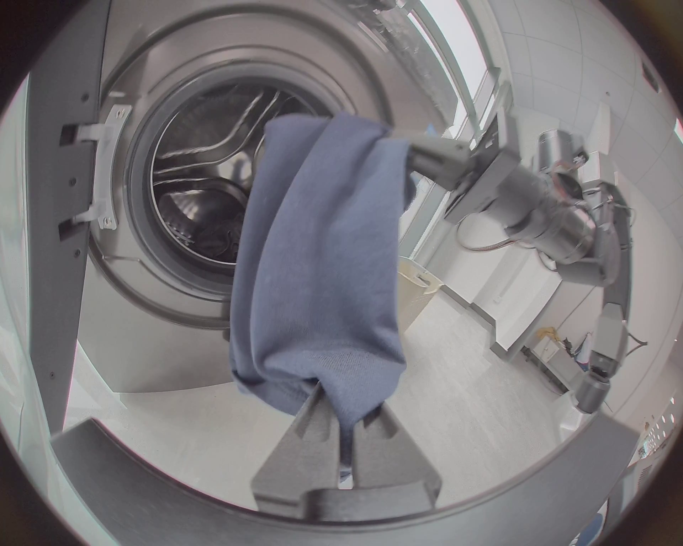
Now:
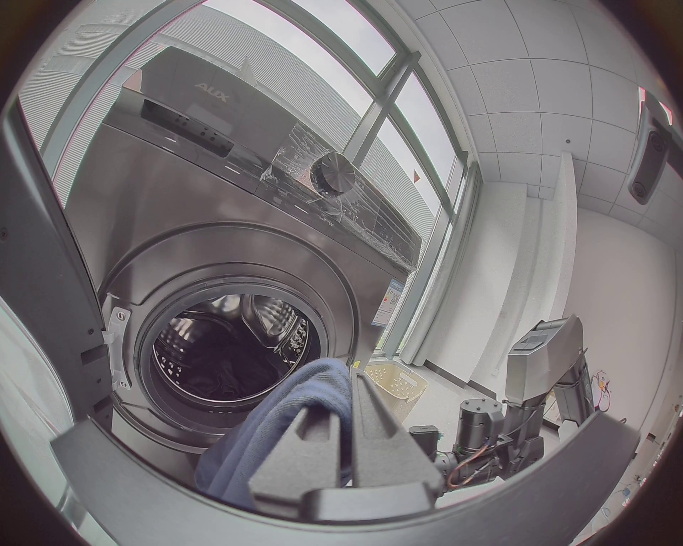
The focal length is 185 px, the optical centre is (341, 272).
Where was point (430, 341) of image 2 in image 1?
[437, 260]
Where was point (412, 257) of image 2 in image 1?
[451, 109]
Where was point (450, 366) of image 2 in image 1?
[455, 286]
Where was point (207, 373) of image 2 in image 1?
[215, 235]
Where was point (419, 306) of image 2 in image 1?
[432, 220]
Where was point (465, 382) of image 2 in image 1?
[468, 303]
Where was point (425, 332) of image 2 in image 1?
[436, 247]
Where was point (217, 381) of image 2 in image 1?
[226, 241]
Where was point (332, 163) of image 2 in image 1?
out of view
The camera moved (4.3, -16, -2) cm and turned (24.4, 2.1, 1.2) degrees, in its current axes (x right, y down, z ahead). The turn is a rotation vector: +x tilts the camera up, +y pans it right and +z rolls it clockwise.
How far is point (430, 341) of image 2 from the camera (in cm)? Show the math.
In image 1: (437, 260)
Lens distortion: too large to triangulate
Depth ≈ 201.0 cm
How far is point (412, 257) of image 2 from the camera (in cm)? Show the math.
In image 1: (451, 109)
Lens distortion: too large to triangulate
Depth ≈ 40.4 cm
